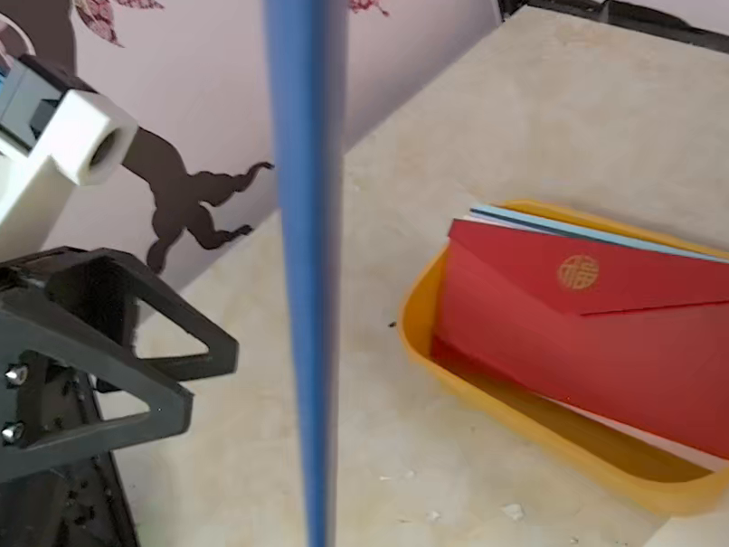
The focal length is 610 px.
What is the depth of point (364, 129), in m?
0.835
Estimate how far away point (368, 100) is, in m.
0.818
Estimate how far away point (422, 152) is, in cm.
70.3
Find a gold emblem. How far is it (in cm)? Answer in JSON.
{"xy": [577, 273], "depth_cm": 42.0}
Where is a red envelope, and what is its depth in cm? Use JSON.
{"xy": [631, 334], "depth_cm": 39.4}
